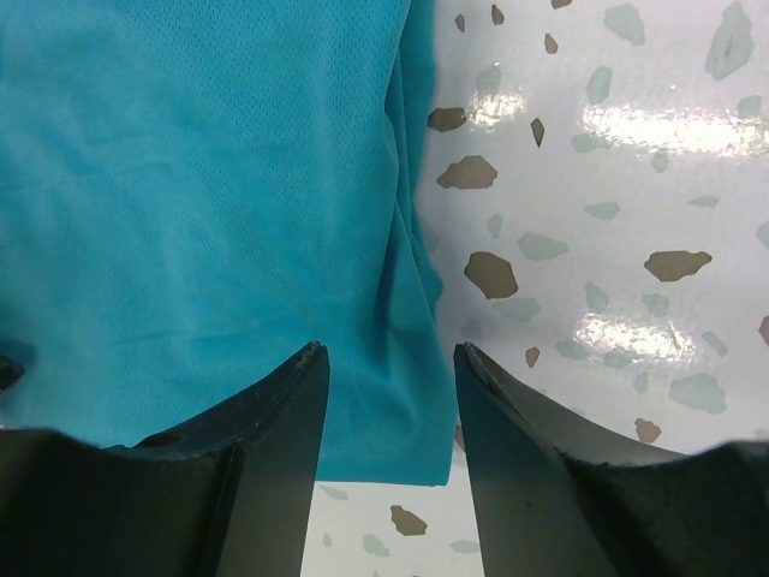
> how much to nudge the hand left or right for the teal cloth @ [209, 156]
Left 0.062 metres.
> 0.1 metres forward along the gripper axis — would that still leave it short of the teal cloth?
No.
